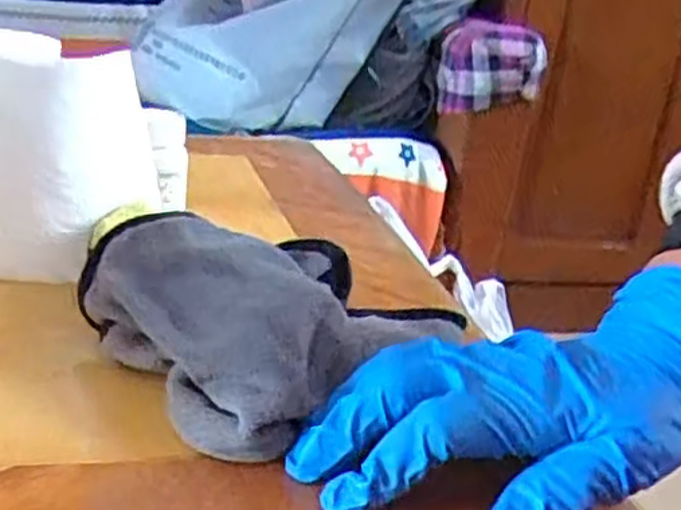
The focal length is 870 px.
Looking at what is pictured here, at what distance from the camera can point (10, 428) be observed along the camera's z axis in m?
0.349

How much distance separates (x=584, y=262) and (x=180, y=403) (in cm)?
139.4

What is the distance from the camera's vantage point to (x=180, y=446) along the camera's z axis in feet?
1.137

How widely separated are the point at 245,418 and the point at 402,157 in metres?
0.950

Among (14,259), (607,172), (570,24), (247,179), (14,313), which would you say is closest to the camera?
(14,313)

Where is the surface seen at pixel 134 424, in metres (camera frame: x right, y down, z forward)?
(-0.087, 0.072, 0.359)

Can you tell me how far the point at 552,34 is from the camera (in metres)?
1.388

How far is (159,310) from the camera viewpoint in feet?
1.242

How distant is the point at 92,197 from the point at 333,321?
171 mm

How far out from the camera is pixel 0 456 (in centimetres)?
33.0

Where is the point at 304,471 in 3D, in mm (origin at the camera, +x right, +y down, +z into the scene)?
(-14, 85, 337)

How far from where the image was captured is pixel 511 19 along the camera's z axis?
1.325 metres

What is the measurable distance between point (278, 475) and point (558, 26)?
1201 mm

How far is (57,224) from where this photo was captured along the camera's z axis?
18.67 inches

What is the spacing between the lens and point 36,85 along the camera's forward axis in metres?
0.437

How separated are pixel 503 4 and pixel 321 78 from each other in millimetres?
300

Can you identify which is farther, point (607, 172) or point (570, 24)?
point (607, 172)

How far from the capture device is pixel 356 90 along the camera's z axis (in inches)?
50.85

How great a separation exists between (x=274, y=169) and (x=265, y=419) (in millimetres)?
440

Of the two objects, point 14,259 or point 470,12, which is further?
point 470,12

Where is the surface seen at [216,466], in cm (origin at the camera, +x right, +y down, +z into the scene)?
(-4.9, 8.5, 33.9)

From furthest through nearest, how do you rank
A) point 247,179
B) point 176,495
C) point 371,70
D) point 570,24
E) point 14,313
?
point 570,24 > point 371,70 > point 247,179 > point 14,313 > point 176,495

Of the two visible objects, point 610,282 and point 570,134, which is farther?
point 610,282
